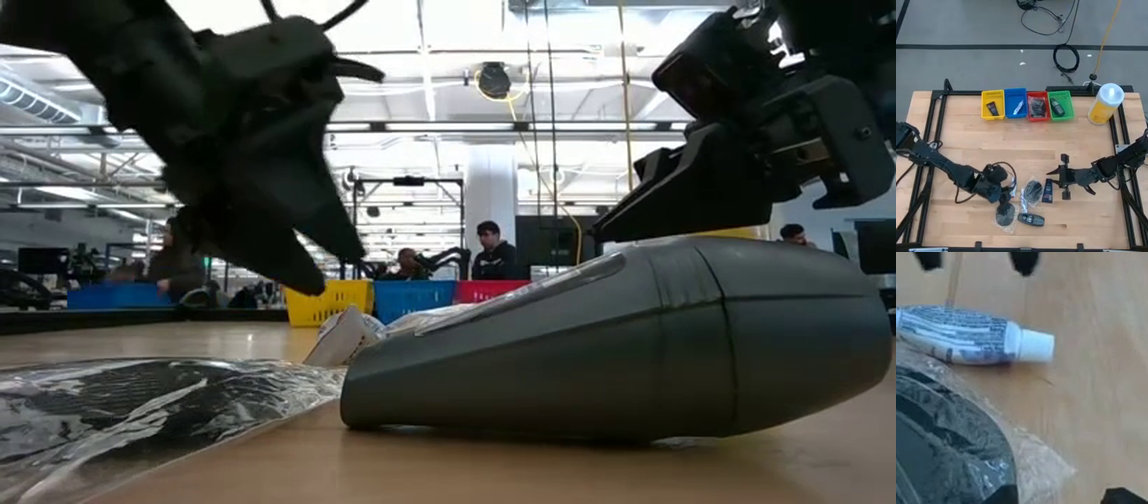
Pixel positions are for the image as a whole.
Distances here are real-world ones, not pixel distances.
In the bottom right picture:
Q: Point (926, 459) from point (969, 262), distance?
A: 20.5 cm
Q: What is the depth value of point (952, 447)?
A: 16.5 cm
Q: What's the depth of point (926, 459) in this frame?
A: 16.0 cm
